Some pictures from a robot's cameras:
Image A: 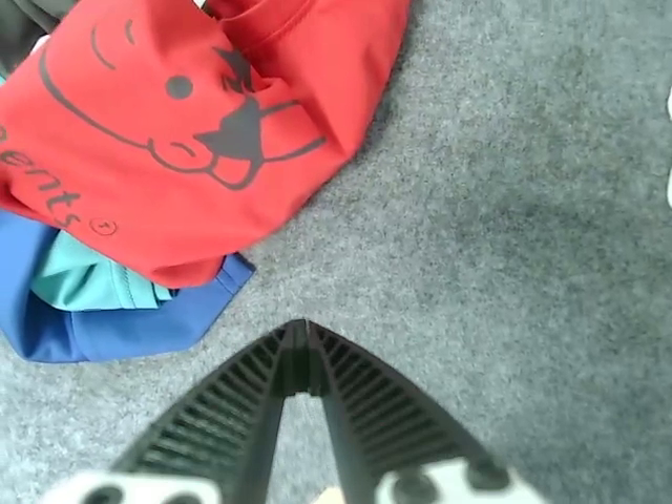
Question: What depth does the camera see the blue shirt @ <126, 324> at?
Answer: 25.9 centimetres

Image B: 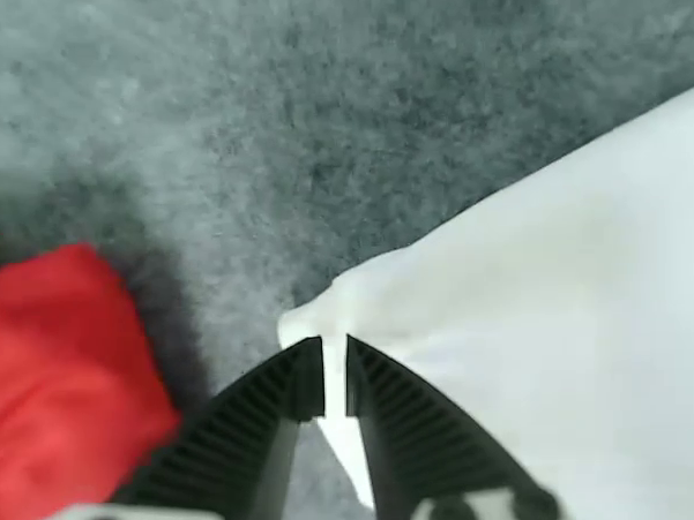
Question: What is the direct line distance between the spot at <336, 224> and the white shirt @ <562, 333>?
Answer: 7.0 centimetres

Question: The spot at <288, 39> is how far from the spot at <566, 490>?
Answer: 14.7 centimetres

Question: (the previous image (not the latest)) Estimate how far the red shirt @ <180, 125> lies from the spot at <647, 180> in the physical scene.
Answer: 22.2 centimetres

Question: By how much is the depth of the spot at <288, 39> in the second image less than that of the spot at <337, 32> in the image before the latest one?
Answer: 8.0 centimetres

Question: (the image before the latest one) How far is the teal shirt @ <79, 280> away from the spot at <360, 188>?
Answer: 15.5 centimetres

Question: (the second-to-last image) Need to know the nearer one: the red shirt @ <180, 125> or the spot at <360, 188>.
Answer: the red shirt @ <180, 125>

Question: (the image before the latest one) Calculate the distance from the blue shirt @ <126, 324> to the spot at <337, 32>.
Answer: 18.6 centimetres

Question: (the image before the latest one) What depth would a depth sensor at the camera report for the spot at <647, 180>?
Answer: 23.6 centimetres

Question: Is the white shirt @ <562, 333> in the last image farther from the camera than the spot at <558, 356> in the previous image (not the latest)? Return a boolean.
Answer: false

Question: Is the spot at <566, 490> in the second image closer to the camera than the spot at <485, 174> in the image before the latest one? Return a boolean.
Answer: true

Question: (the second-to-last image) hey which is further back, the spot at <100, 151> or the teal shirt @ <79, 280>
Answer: the teal shirt @ <79, 280>

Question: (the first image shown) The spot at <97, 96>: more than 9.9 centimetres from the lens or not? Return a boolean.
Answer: true

